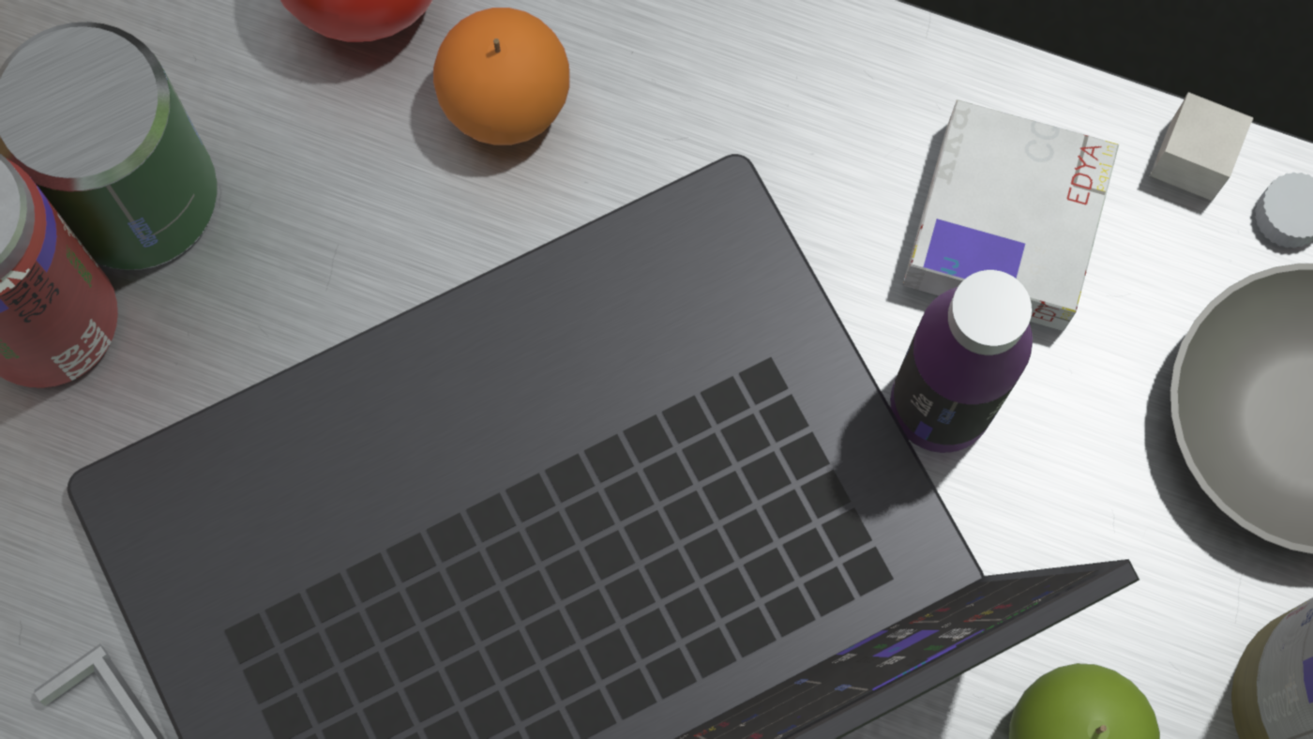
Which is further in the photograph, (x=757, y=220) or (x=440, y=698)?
(x=757, y=220)

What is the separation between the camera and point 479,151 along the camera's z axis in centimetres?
98.4

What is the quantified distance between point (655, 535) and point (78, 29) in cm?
31.9

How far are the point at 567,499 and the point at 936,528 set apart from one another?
0.523 feet

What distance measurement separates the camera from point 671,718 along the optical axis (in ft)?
2.965

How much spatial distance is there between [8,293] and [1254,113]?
1037 mm

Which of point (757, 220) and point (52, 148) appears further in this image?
point (757, 220)

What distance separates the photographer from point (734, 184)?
968 millimetres

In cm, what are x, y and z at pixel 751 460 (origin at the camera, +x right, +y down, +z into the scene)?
(4.1, 4.0, 93.4)

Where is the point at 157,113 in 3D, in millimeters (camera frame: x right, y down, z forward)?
(-202, -104, 871)

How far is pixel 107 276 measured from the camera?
0.967 m

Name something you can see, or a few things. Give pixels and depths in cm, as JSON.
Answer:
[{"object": "box", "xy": [1013, 208], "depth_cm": 94.7}, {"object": "cap", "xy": [1287, 210], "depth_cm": 96.4}]

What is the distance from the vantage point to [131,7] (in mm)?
1002

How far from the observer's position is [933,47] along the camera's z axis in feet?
3.280

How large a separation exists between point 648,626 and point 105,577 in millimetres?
233

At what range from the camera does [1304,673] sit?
2.684 feet

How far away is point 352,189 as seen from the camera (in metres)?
0.979
